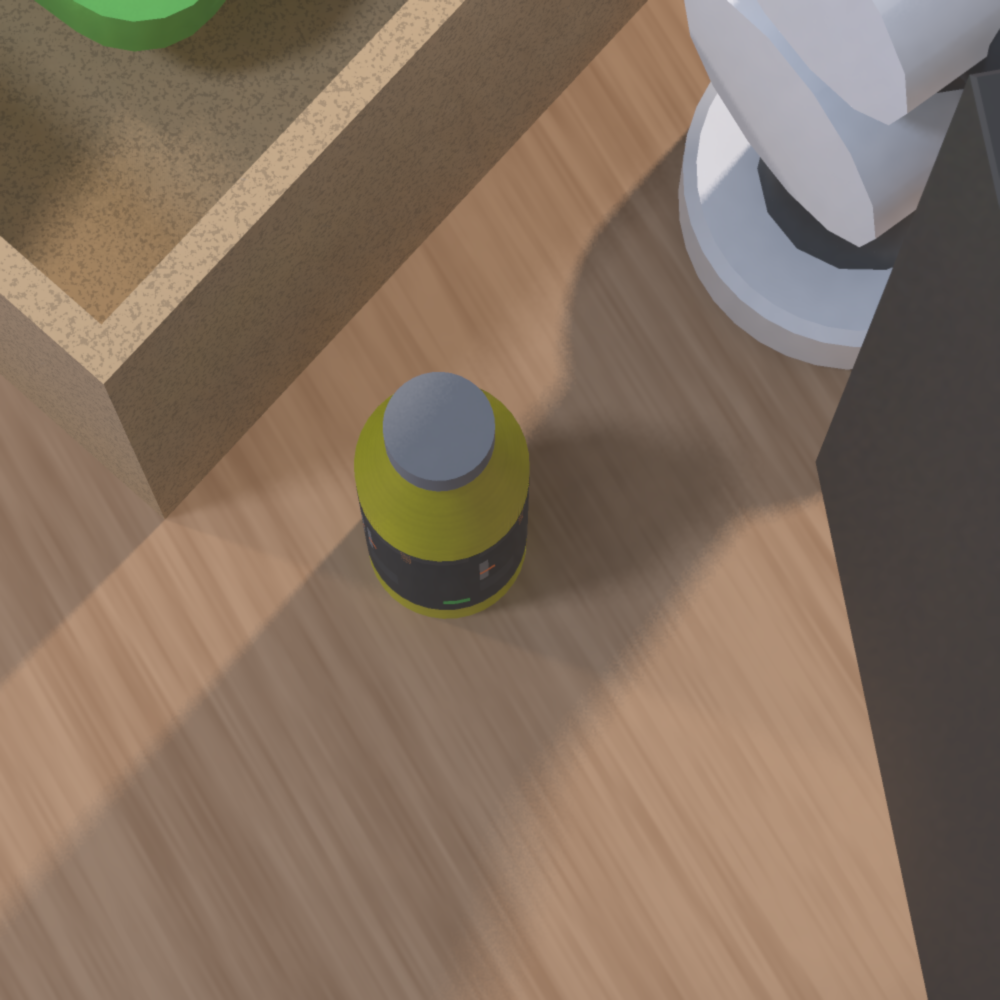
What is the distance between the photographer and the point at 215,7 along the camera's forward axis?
3.403ft

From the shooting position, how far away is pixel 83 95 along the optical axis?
3.589ft

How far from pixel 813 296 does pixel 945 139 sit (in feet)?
1.240

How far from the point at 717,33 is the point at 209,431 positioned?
0.210m

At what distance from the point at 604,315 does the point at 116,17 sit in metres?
0.183

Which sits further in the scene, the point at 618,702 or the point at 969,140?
the point at 618,702

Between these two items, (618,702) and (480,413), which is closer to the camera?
(480,413)

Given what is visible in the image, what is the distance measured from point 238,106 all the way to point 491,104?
10.2cm

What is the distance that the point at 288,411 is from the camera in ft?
3.526

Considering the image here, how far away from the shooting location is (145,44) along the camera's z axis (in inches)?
40.70

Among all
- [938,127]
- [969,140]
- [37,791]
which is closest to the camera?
[969,140]

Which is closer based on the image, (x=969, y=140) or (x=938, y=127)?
(x=969, y=140)

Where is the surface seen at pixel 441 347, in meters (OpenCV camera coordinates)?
(-0.018, -0.048, 1.079)

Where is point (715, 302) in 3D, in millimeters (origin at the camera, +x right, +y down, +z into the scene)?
(68, -62, 1078)

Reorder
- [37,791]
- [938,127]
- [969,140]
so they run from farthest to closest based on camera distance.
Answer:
[37,791]
[938,127]
[969,140]

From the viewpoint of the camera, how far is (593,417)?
1.074 meters

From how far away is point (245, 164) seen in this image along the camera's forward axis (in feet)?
3.573

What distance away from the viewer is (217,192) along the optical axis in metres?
1.087

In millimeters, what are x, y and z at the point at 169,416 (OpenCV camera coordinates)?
(-94, -24, 981)

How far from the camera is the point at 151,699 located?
1.055 meters

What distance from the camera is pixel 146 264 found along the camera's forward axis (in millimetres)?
1082

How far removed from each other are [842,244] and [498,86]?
0.113m

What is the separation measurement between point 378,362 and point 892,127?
0.791 ft
